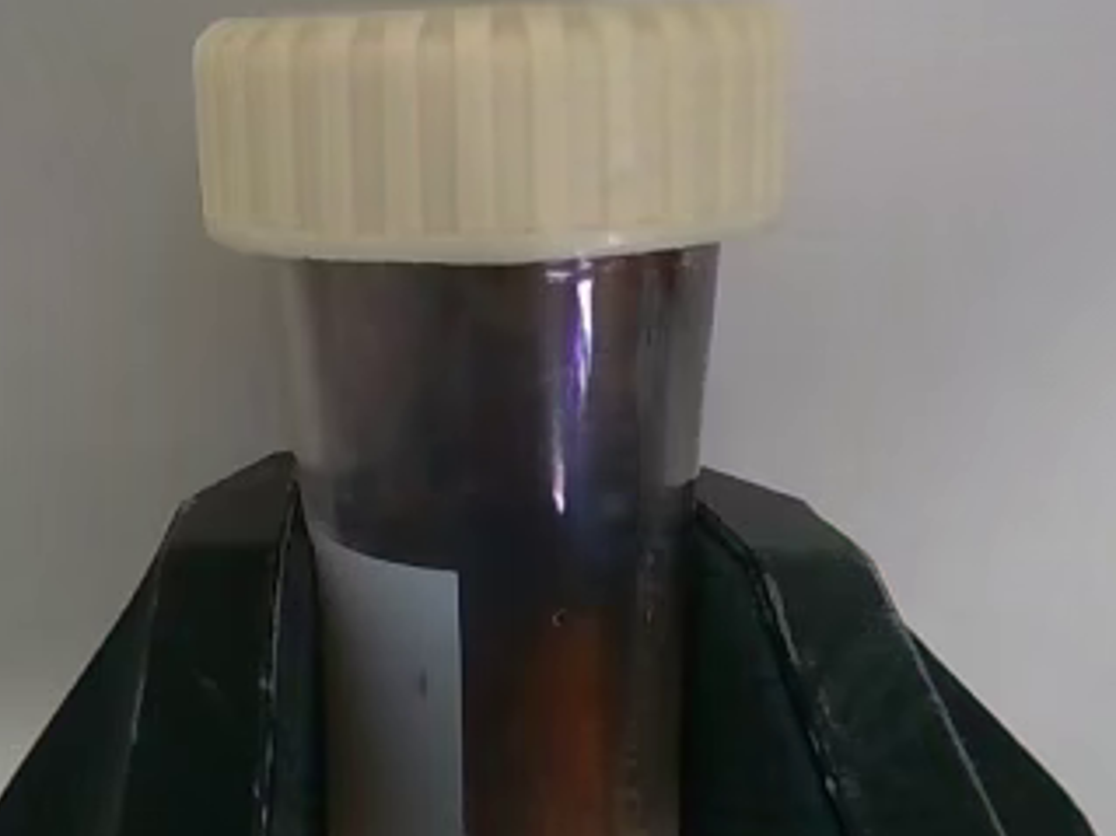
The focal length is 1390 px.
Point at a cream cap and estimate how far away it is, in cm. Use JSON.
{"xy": [495, 131], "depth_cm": 6.8}
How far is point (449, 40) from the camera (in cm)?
6.7
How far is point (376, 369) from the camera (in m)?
0.07
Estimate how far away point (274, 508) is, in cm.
8.1
